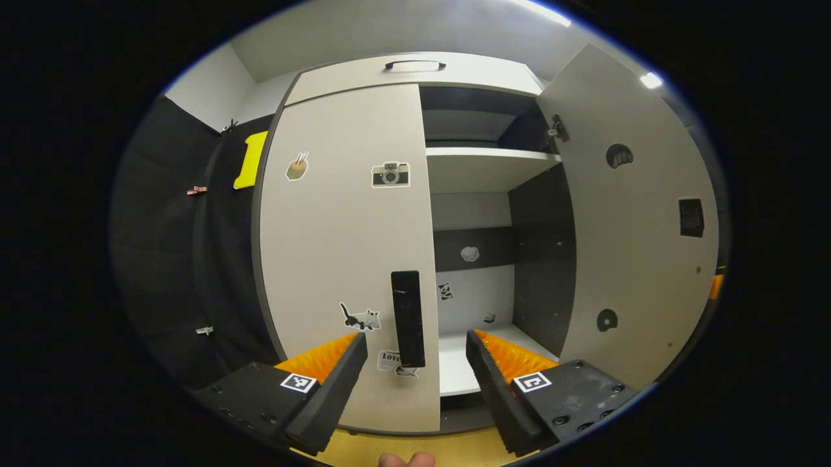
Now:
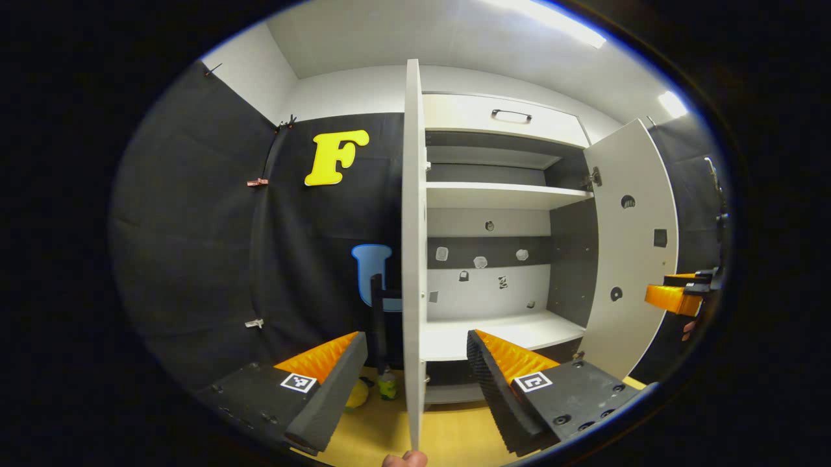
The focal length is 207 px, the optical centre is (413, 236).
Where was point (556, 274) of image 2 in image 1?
[520, 279]
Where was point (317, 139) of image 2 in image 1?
[248, 140]
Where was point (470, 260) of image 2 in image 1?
hidden
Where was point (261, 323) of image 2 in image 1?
[210, 330]
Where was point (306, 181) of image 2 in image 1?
[235, 185]
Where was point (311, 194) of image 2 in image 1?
[239, 198]
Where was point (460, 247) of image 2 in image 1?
hidden
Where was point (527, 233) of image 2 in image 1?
[480, 224]
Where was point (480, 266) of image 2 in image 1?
hidden
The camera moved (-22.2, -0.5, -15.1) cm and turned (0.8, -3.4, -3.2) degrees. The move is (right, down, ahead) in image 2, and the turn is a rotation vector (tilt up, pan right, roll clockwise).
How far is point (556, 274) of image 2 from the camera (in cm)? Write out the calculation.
Match in image 1: (520, 279)
Lens distortion: too large to triangulate
Depth by eye: about 64.3 cm
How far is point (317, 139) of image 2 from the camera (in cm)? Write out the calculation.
Match in image 1: (248, 140)
Lens distortion: too large to triangulate
Depth by eye: about 82.9 cm
